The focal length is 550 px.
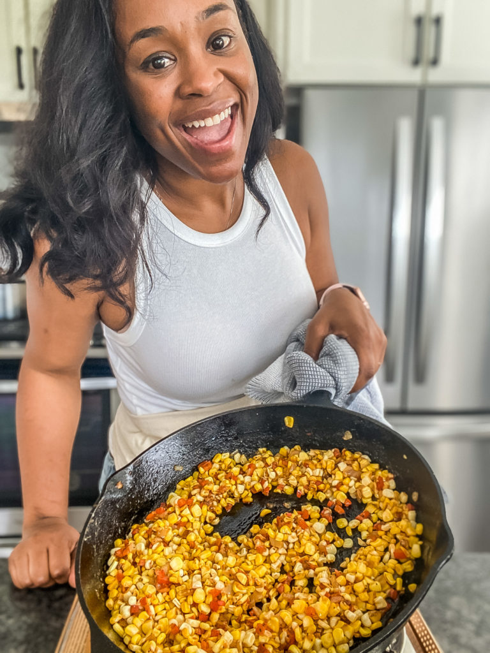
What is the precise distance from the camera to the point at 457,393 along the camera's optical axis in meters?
1.88

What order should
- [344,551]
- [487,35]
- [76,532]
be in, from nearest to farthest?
1. [344,551]
2. [76,532]
3. [487,35]

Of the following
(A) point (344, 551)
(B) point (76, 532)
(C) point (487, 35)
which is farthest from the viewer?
(C) point (487, 35)

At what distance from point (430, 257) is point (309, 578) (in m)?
1.36

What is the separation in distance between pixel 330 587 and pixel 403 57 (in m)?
1.57

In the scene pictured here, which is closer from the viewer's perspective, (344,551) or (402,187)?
(344,551)

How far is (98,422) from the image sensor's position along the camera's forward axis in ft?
5.81

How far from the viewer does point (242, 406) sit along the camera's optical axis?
88 centimetres

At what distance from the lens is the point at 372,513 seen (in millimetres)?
666

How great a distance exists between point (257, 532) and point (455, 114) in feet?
4.86

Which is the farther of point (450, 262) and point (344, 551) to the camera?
point (450, 262)

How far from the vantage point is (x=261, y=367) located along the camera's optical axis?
2.92 ft

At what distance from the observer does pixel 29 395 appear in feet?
2.74

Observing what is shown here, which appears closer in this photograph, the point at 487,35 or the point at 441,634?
the point at 441,634

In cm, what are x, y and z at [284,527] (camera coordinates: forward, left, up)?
(66, -5, -24)

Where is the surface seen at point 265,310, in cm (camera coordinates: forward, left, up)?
(87, -3, 2)

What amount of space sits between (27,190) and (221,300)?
314mm

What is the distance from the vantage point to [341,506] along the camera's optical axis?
689 millimetres

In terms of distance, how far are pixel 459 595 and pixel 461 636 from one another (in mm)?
76

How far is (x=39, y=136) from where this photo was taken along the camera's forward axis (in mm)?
721

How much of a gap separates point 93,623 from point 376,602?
28cm

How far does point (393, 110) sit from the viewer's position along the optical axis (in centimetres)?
167

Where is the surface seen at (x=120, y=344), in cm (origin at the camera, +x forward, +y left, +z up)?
(85, 19, -3)
